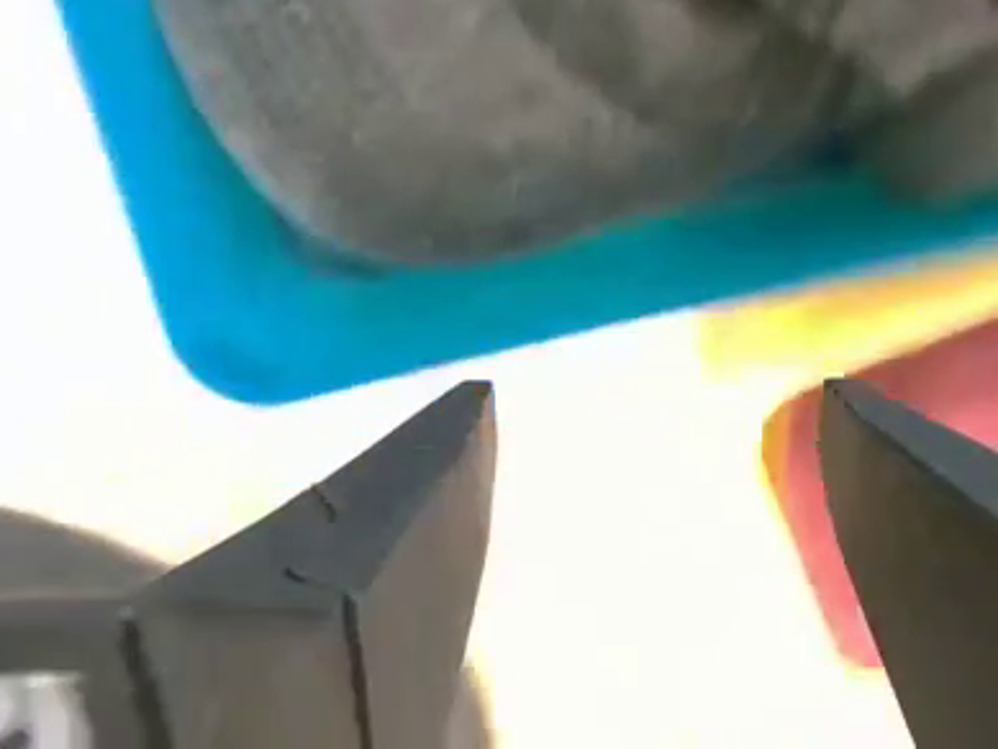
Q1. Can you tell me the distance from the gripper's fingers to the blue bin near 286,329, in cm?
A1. 15.1 cm

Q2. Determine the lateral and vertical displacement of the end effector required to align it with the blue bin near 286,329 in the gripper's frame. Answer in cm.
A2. 9.6 cm to the left, 3.4 cm down

